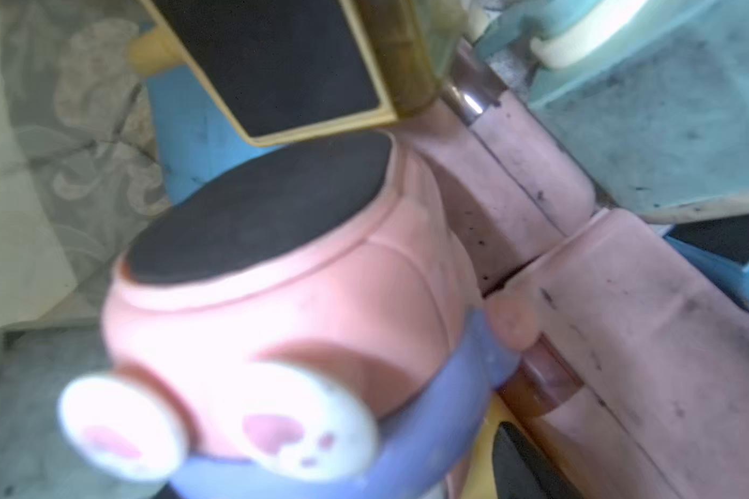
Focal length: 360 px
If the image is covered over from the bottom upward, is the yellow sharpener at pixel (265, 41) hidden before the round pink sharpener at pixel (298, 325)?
no

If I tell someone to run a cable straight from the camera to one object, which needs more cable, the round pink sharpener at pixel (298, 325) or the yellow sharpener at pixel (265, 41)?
the yellow sharpener

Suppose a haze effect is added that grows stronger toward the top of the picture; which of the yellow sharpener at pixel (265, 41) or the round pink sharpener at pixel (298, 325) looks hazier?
the yellow sharpener

